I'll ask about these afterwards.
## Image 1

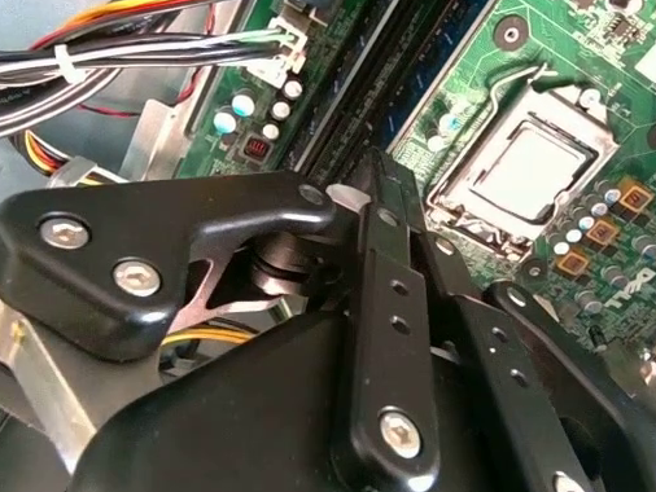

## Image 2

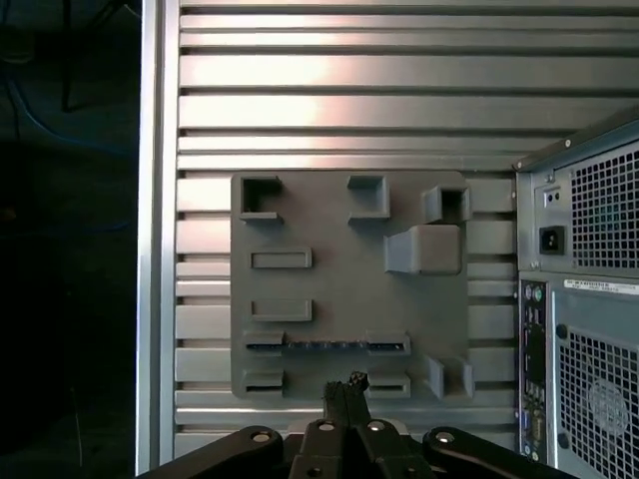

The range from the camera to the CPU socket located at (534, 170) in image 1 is 192 millimeters.
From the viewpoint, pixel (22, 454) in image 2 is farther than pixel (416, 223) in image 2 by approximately 777 millimeters.
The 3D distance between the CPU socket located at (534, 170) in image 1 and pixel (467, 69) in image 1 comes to 47 millimeters.
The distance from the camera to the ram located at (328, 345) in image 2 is 354 millimeters.
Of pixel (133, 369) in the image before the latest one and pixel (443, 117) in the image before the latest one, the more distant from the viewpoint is pixel (443, 117) in the image before the latest one.
